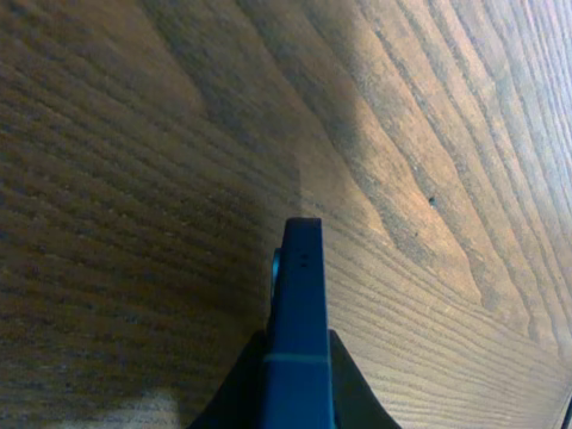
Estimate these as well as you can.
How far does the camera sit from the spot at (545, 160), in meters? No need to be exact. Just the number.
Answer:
0.18
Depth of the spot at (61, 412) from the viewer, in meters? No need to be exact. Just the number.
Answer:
0.08
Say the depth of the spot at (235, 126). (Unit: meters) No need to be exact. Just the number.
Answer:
0.08
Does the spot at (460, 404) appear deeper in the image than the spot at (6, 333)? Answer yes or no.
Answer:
Yes
